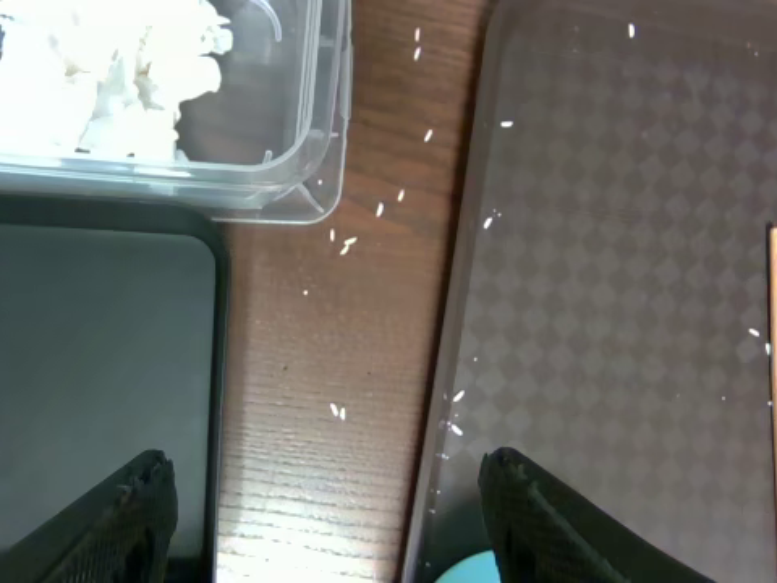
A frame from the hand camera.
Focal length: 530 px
The TCP must translate sideways to align with the black tray at [20, 305], by 5.5 inches left.
Along the tool axis, the black tray at [20, 305] sits beyond the tool tip by 5.7 inches.
